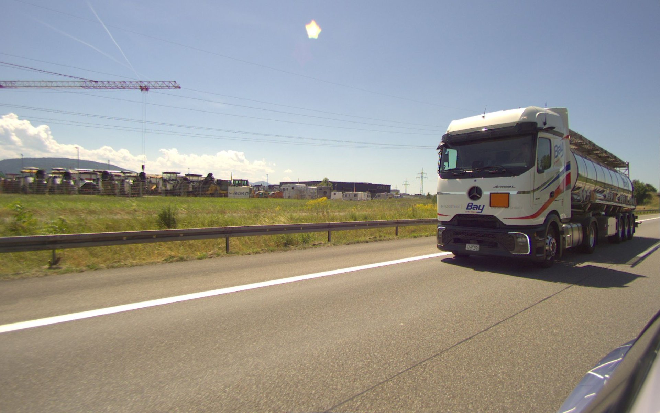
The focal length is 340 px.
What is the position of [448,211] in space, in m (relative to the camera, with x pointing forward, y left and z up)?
(9.02, -3.24, -0.24)

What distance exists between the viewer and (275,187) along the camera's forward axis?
182 ft

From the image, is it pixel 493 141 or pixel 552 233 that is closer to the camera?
pixel 552 233

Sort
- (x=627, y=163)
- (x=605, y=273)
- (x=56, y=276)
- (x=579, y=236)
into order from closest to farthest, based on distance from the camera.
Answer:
(x=56, y=276) → (x=605, y=273) → (x=579, y=236) → (x=627, y=163)

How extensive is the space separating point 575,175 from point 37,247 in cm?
1371

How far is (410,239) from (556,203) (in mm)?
6148

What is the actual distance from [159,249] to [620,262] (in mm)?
13023

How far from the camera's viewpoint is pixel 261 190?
65.2m

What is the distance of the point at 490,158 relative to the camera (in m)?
9.99

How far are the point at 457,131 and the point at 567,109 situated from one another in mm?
2787

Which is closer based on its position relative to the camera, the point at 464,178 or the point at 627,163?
the point at 464,178

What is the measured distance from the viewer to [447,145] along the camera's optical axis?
29.0 ft

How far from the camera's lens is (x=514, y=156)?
9.52 meters

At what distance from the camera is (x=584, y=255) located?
977 centimetres

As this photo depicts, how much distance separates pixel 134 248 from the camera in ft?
34.8

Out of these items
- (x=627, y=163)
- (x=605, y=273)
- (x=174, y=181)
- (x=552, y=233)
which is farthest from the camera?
(x=174, y=181)

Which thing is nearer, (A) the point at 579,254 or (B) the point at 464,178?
(B) the point at 464,178

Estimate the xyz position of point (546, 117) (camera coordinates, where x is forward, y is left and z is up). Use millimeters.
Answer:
(7832, -5073, 1882)

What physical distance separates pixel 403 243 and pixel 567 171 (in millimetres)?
5298

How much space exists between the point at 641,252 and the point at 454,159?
21.8 feet

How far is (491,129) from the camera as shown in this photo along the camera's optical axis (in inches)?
328

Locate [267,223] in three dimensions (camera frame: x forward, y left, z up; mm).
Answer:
(13257, 2255, -795)

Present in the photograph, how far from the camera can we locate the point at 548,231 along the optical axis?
25.5 ft
